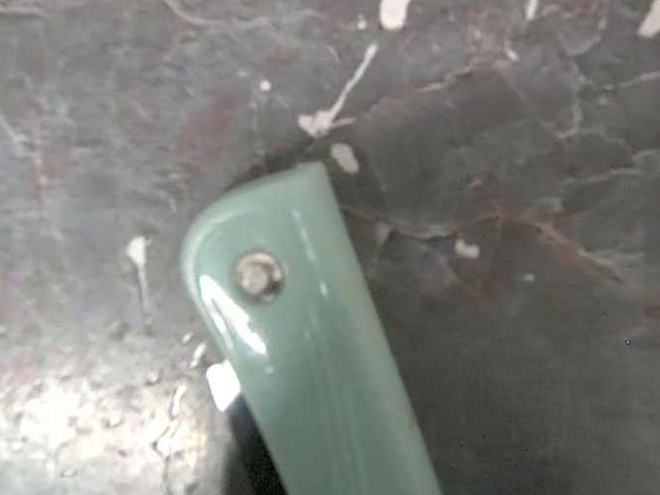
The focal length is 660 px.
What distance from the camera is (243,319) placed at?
0.291 ft

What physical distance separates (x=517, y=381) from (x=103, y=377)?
59 mm

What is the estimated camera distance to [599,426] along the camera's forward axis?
0.096 metres

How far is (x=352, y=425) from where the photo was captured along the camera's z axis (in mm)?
92

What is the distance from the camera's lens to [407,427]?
0.093m

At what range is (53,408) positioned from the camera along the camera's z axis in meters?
0.103

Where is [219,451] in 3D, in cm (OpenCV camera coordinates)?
(-1.5, 2.7, 10.2)

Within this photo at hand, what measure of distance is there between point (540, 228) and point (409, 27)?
0.032 metres

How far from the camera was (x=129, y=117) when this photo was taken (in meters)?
0.093

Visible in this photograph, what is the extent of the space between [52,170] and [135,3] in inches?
0.96

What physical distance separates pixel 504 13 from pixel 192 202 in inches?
1.94

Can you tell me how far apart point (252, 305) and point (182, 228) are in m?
0.016

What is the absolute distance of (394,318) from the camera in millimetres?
96

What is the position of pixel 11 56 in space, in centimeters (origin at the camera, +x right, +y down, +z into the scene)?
(-4.2, -2.5, 9.3)

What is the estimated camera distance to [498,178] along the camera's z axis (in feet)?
0.294

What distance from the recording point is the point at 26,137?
9.5 cm

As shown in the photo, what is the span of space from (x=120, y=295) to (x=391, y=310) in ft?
0.125

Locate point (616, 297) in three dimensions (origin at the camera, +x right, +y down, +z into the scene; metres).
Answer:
(0.041, 0.007, 0.092)
